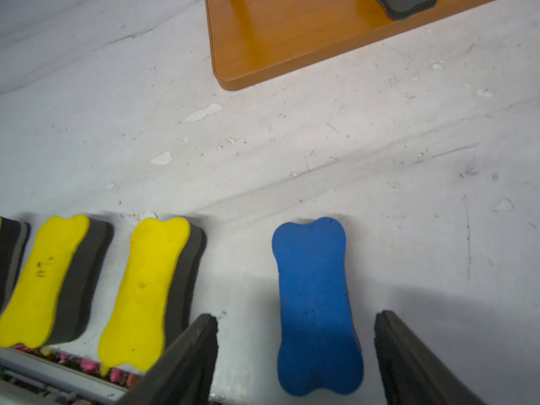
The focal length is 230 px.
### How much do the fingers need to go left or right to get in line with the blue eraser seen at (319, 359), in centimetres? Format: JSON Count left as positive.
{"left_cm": -1.0}

